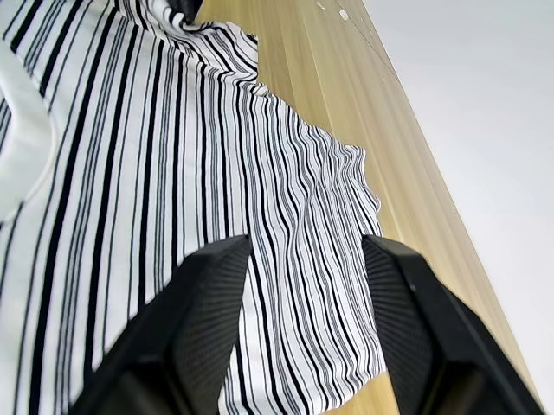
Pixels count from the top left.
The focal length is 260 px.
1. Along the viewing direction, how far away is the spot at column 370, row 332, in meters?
0.267 meters.
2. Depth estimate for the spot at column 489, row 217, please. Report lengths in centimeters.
62.8 centimeters.
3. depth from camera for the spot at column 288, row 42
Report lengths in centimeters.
41.3 centimeters.
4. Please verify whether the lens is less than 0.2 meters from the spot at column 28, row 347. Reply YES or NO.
YES.
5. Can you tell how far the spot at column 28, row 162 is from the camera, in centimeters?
13.9 centimeters.
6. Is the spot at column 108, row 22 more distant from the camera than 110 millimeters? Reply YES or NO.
YES.
